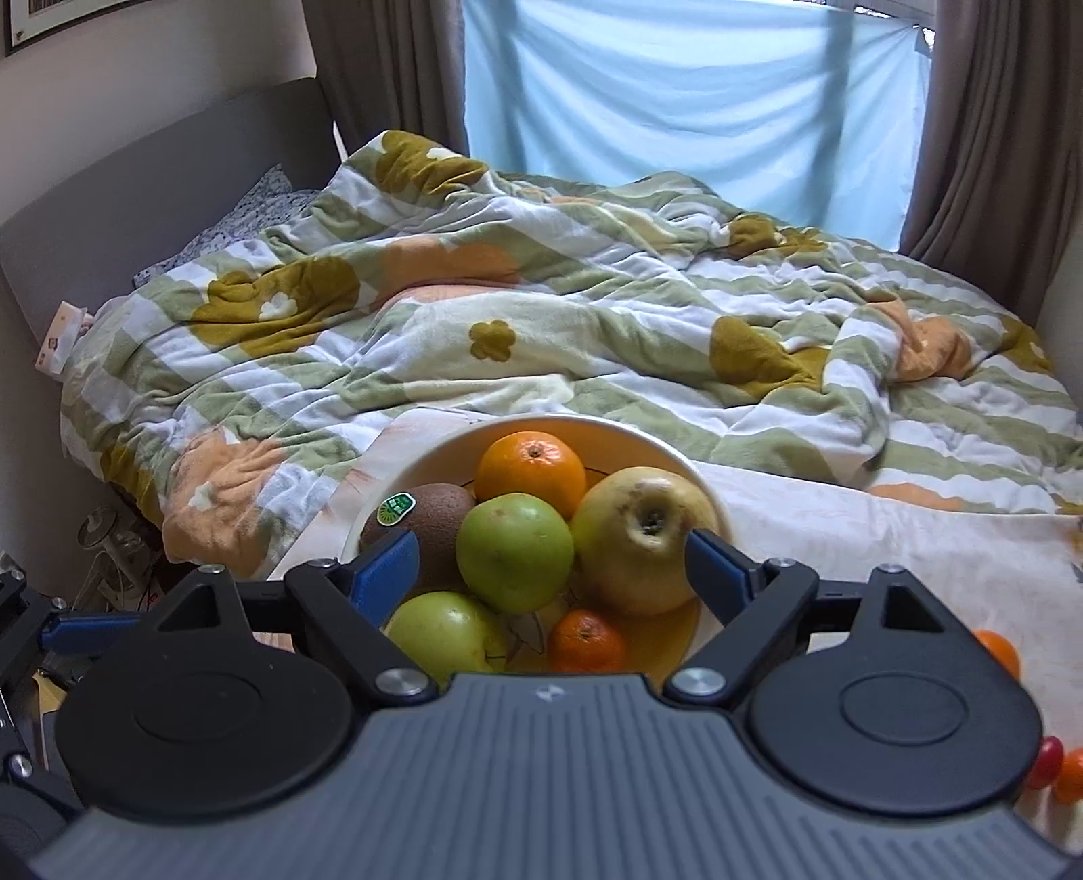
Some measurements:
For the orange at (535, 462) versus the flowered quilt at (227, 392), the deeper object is the flowered quilt.
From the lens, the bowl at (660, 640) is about 22 cm away.
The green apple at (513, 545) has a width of 5 cm.
